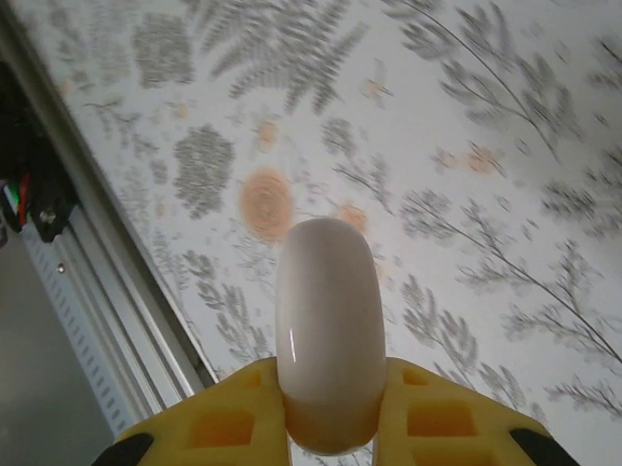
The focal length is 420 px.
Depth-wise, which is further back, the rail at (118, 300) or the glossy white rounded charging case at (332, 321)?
The rail.
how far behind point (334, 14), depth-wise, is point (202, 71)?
Approx. 6.0 centimeters.
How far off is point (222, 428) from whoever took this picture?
Approx. 7.3 centimeters.
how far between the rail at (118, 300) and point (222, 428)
Approx. 32.2 centimeters.
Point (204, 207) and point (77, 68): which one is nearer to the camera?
Point (204, 207).
